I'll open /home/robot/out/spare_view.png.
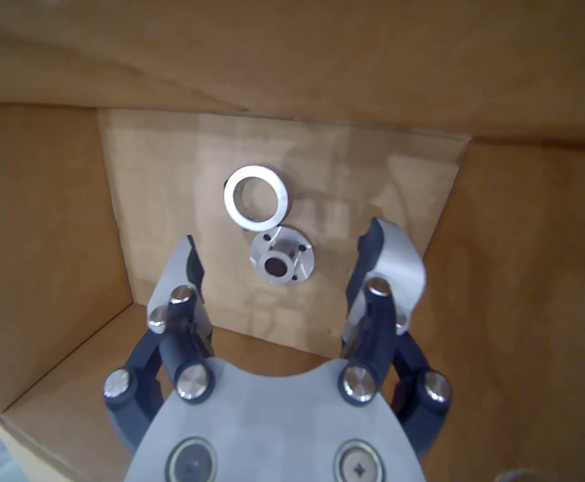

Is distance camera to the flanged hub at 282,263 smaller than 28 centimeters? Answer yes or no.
yes
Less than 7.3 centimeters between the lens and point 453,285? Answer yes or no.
no
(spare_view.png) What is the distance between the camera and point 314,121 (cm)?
14.3
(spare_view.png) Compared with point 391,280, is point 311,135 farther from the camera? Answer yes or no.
yes
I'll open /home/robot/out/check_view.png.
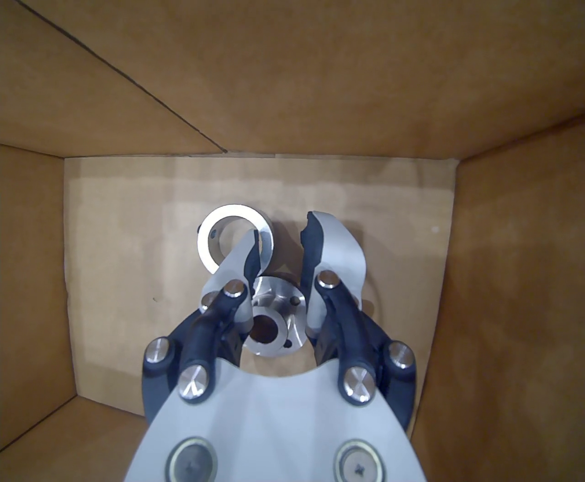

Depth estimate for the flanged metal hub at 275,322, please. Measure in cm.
13.6
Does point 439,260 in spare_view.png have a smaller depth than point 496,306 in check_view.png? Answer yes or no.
no
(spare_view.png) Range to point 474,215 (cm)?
11.1
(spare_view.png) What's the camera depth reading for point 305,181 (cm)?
16.2
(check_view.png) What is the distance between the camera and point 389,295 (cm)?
13.8
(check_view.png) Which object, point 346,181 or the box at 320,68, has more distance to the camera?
point 346,181
